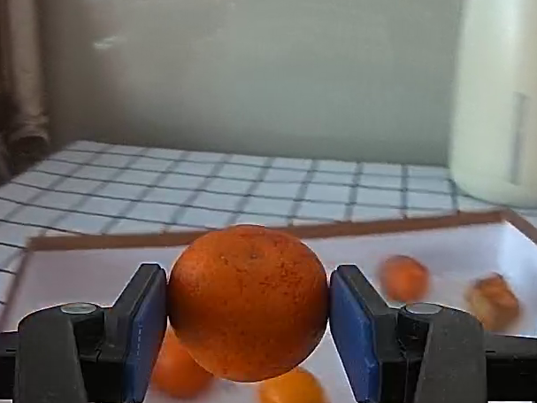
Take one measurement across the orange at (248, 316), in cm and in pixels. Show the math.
True size ≈ 3.5 cm
Opposite edges: (248, 225), (248, 382)
Size in the image = 382 − 225 = 157 px
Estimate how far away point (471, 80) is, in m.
0.57
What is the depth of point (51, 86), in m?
0.81
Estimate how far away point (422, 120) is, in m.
0.70
